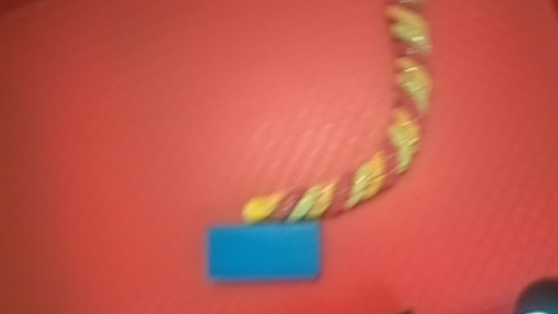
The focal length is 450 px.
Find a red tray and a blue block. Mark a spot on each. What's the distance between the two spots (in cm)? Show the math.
Red tray: at (185, 63), depth: about 26.5 cm
Blue block: at (247, 252), depth: about 24.2 cm
Gap across the image: about 11.6 cm
Depth gap = 26.5 - 24.2 = 2.3 cm
Distance = sqrt(gap across the image^2 + depth gap^2) = sqrt(11.6^2 + 2.3^2) = 11.8 cm
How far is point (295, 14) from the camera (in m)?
0.269
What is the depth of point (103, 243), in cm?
25.5
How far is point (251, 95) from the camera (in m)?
0.263
